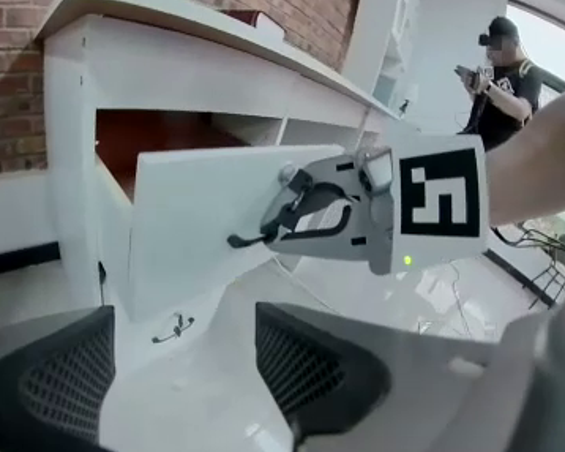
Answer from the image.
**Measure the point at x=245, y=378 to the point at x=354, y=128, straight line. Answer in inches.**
My estimate is 33.5 in.

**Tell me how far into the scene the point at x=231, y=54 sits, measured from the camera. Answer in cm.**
Maybe 22.7 cm.

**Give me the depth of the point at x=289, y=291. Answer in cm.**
The depth is 102.0 cm.

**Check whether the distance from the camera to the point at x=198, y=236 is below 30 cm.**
Yep

